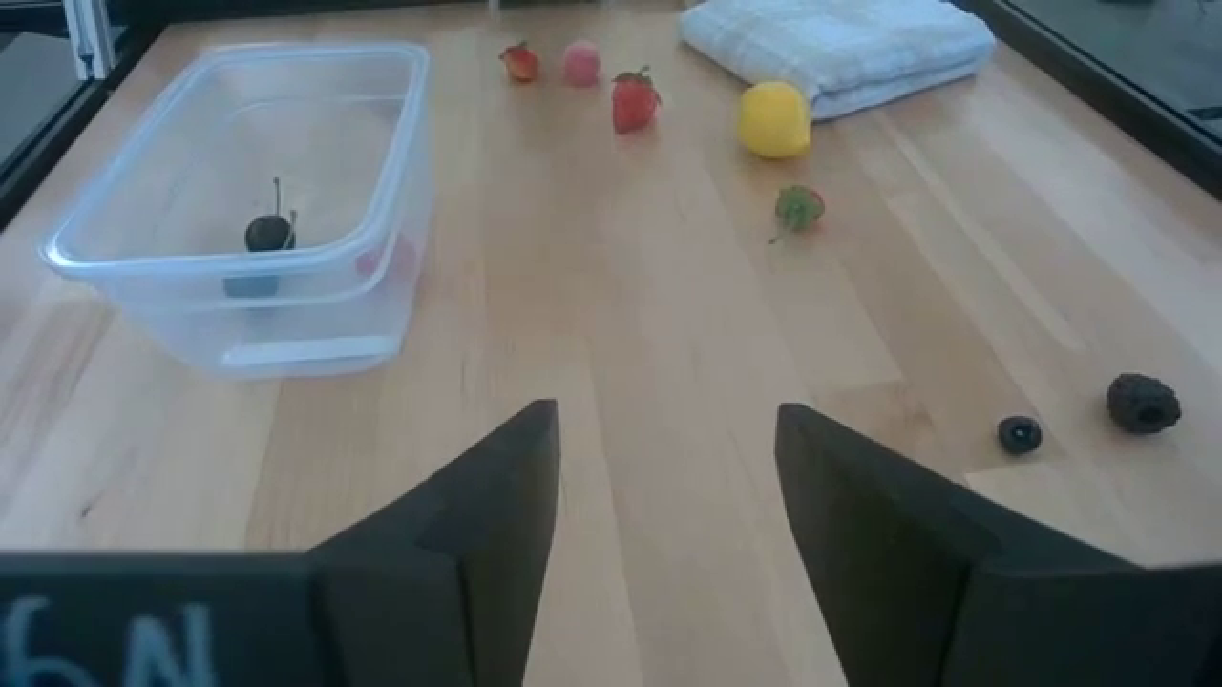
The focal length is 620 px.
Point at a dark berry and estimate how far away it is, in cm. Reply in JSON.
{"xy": [1142, 399], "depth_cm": 23.9}
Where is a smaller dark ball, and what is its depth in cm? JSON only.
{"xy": [1020, 434], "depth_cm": 24.3}
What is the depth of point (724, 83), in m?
0.447
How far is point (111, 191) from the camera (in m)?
0.229
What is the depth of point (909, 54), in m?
0.407
